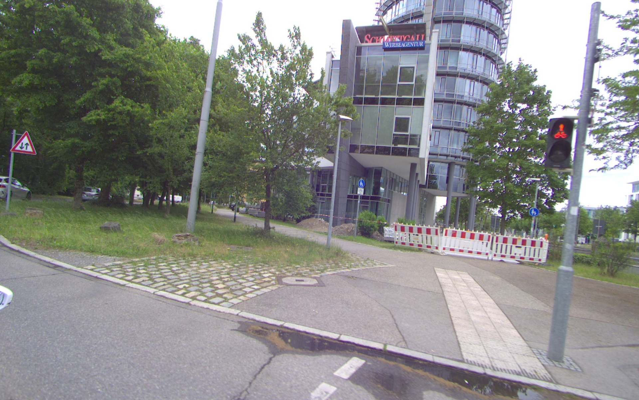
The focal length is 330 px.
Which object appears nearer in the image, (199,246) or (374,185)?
(199,246)

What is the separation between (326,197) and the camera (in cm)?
3916

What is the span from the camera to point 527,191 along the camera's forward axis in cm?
2206

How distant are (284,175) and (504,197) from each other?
16.3m

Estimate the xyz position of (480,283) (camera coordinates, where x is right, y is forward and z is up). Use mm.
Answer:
(3729, 7663, -1674)

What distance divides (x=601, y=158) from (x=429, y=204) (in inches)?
1717

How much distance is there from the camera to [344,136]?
1092 cm

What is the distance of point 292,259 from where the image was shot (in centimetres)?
794

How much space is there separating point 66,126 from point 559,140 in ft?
49.6

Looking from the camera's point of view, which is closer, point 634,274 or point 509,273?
point 509,273

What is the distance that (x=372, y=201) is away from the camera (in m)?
32.7

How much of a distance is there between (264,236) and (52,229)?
5780 millimetres

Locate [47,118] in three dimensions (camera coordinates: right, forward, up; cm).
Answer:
(-1198, 1438, 382)

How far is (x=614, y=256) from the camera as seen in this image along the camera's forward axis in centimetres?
1229

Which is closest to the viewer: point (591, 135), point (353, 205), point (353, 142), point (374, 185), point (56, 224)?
point (591, 135)

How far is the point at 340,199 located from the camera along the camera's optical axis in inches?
1008

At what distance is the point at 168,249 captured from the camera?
742cm

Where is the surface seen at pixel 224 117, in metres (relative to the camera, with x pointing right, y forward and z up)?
(-2.85, 9.73, 2.61)

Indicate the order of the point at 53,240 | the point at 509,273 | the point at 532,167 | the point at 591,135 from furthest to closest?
the point at 532,167, the point at 509,273, the point at 53,240, the point at 591,135

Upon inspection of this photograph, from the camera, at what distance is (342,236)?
1707 cm

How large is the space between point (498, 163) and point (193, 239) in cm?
1888

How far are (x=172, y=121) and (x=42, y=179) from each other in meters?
36.2

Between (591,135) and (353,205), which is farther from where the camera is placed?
(353,205)
